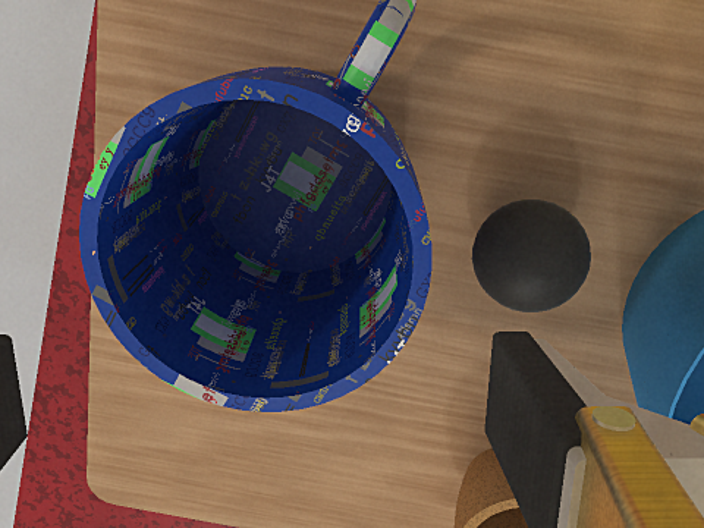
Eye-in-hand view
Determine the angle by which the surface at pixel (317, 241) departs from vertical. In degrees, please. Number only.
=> 90
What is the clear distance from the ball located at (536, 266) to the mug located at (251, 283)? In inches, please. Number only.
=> 1.1
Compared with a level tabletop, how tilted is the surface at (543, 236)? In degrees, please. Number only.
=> 39
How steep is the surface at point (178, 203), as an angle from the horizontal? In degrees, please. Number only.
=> 85
